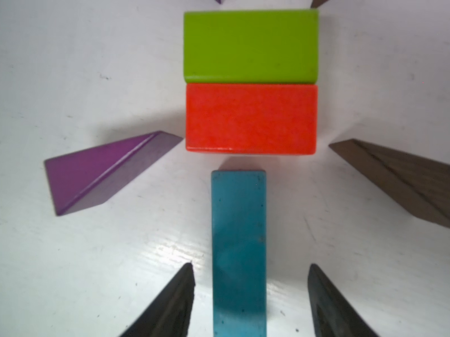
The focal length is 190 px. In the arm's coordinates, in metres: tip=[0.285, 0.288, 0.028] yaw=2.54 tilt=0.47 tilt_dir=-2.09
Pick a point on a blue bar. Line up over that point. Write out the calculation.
Blue bar: pixel (239, 234)
Going straight down, the gripper lands at: (247, 267)
Error right in the picture ≈ -0.004 m
Error up in the picture ≈ 0.017 m
Picture right, in the arm's axes = (cos(yaw), sin(yaw)) = (cos(2.54), sin(2.54)) = (-0.824, 0.566)
Picture up, in the arm's axes = (-sin(yaw), cos(yaw)) = (-0.566, -0.824)
Move = error right × picture right + error up × picture up = -0.004 × (-0.824, 0.566) + 0.017 × (-0.566, -0.824) = (-0.006, -0.016) m
Target = tip + move = (0.285, 0.288) + (-0.006, -0.016) = (0.279, 0.272) m
Distance to move = √((-0.006)² + (-0.016)²) = 0.017 m
Lined up before the move (within 0.02 m)? 0.017 < 0.02, so yes
